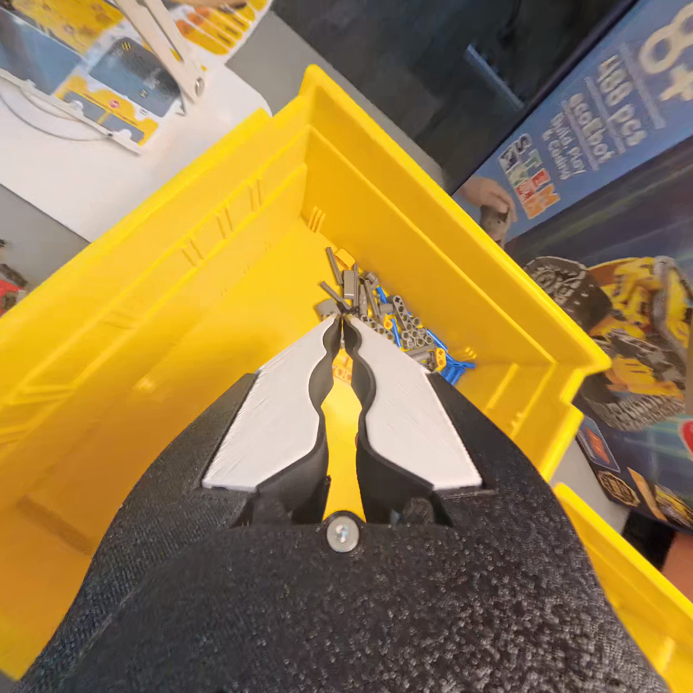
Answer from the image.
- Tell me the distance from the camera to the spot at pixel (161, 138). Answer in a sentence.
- The range from the camera to the spot at pixel (161, 138) is 0.208 meters.
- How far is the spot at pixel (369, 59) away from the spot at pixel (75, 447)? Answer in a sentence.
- The distance of the spot at pixel (369, 59) from the spot at pixel (75, 447) is about 1.435 meters.
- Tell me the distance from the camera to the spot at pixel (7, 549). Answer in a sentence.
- In camera coordinates, the spot at pixel (7, 549) has a depth of 0.154 meters.
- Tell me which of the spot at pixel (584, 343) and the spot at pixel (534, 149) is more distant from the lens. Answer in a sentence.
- Looking at the spot at pixel (584, 343) and the spot at pixel (534, 149), the one further back is the spot at pixel (534, 149).
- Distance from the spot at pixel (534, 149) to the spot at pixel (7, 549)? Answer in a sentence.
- From the spot at pixel (7, 549) to the spot at pixel (534, 149) it is 0.373 meters.
